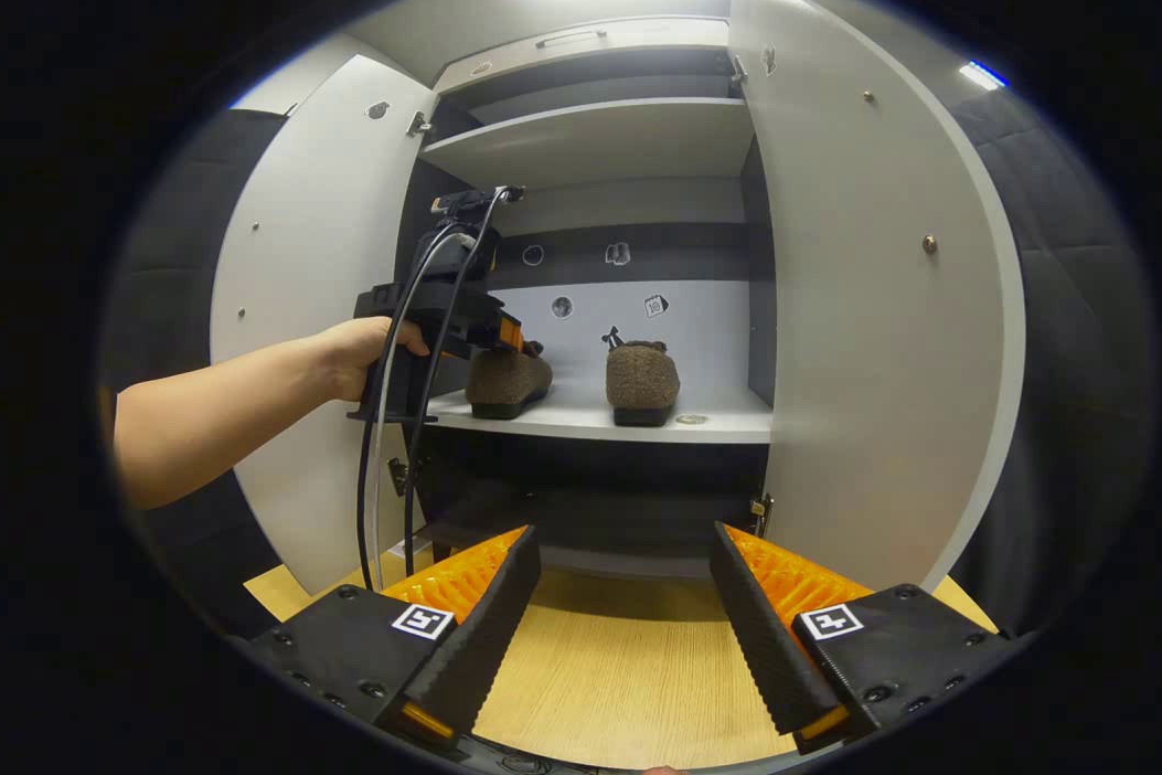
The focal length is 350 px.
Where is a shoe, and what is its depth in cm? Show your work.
Position in the image: (642, 379)
Opposite edges: (607, 383), (679, 383)
Size in pixels = 679 - 607 = 72 px
Actual size: about 7.6 cm
Distance from the camera = focal length * actual size / size in pixels = 350 * 7.6 / 72 = 36.9 cm
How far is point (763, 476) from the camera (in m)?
0.33
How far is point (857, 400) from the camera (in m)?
0.18
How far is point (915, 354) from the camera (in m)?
0.12
